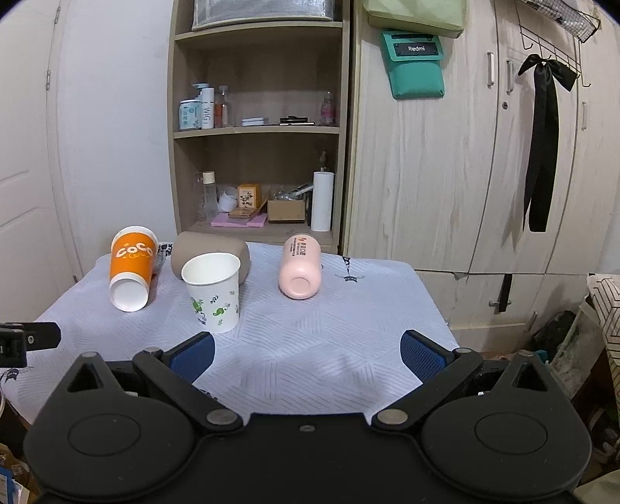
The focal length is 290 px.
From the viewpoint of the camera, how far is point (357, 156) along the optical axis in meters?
0.650

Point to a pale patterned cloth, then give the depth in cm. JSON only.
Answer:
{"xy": [329, 330], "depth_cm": 34.8}

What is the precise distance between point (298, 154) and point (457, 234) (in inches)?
23.56

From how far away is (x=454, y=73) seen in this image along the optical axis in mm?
524

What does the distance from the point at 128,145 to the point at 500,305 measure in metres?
1.627

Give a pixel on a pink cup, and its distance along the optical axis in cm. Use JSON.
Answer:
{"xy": [300, 267], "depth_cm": 38.5}

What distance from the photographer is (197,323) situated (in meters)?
0.346

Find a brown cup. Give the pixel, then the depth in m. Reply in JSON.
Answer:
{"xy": [208, 242], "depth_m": 0.393}

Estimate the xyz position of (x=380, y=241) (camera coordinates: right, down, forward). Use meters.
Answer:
(0.198, -0.074, 0.748)

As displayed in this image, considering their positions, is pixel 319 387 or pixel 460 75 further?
pixel 460 75

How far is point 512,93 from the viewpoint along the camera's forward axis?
51.9 cm

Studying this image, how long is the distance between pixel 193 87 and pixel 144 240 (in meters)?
0.635

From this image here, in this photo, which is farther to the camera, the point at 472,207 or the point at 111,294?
the point at 472,207

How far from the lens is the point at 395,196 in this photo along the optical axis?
0.689 metres

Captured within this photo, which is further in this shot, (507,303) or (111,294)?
(507,303)

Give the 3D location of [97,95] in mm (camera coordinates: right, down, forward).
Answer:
(-969, -806, 888)

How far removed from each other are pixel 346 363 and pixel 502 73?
2.665ft

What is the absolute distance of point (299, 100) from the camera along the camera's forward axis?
2.885 feet

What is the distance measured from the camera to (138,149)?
40.75 inches

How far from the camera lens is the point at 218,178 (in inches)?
39.72
